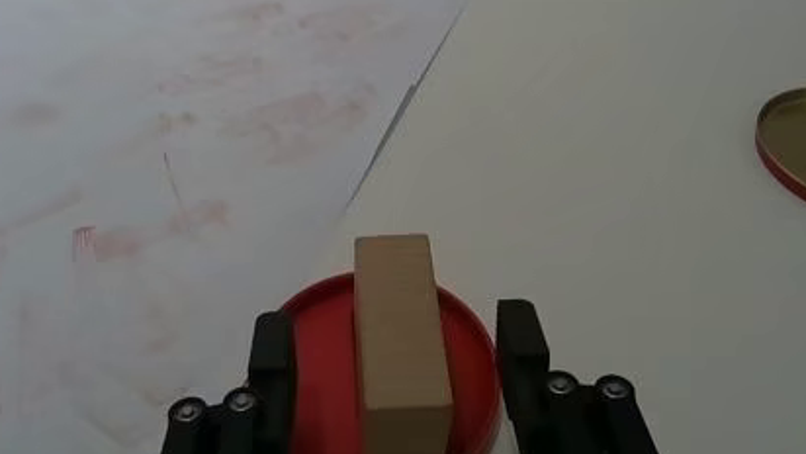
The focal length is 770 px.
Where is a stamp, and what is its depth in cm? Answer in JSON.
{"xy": [398, 353], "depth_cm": 16.3}
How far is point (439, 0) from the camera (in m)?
0.346
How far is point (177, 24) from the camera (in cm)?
32.9
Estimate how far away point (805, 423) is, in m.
0.197
